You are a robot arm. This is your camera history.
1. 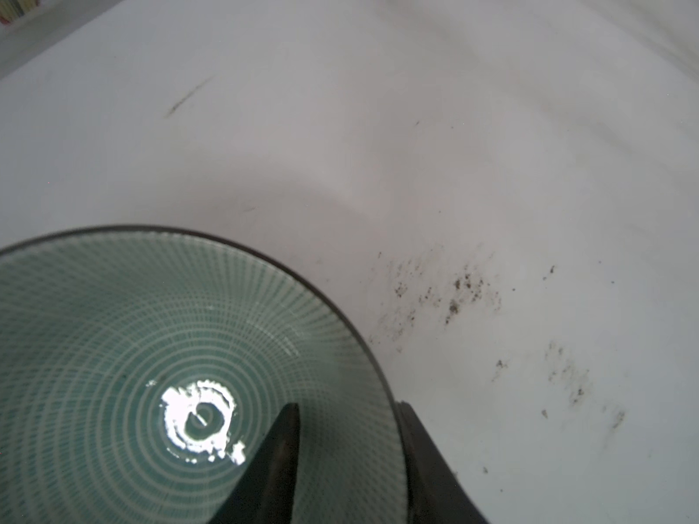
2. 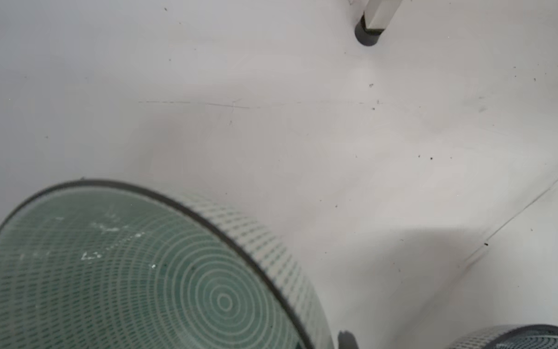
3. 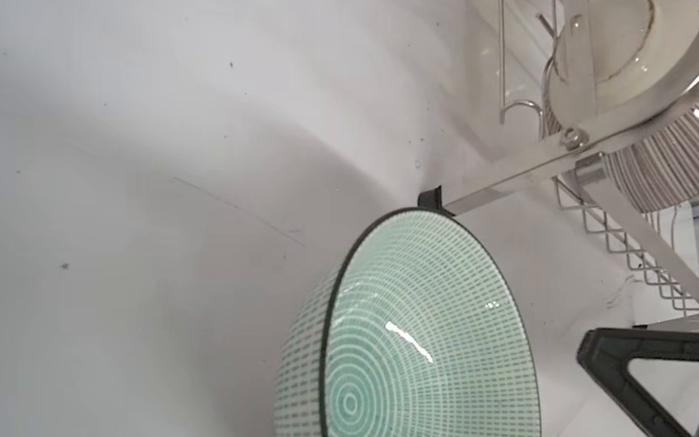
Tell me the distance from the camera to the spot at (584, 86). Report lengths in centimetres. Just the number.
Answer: 25.1
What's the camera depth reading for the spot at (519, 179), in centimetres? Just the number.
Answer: 25.0
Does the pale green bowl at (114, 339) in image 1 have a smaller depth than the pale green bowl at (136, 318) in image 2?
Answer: Yes.
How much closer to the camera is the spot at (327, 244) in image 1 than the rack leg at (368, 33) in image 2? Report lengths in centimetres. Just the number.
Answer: 5.6
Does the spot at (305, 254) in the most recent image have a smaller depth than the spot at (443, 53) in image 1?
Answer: No.
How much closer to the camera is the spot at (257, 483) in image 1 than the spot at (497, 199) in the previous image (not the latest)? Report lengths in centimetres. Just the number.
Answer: 11.7
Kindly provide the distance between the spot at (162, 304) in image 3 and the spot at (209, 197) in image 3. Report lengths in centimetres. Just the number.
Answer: 3.8
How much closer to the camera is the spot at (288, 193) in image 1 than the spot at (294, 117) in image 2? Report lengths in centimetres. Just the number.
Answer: 5.8
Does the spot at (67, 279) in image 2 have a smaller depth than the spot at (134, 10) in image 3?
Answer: Yes.
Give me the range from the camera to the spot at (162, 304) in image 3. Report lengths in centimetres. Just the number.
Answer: 17.6
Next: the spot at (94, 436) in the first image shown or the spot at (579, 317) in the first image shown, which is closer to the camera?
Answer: spot at (94, 436) in the first image shown
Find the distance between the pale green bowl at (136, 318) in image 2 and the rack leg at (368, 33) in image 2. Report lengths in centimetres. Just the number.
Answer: 17.4
